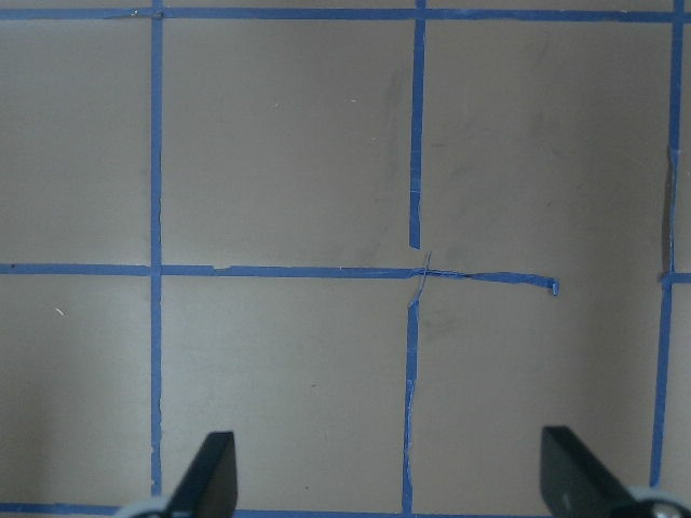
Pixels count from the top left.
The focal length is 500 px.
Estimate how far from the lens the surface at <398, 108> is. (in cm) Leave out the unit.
46.4
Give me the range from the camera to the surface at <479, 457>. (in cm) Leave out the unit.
48.2
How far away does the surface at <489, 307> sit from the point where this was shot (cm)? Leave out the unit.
47.3
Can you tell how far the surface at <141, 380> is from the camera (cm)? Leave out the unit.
48.3
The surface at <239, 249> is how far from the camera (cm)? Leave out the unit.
47.4
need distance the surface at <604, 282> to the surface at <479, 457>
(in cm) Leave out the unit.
20.4
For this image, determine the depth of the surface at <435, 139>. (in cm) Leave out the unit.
46.5
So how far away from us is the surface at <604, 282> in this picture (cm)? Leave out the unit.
47.0
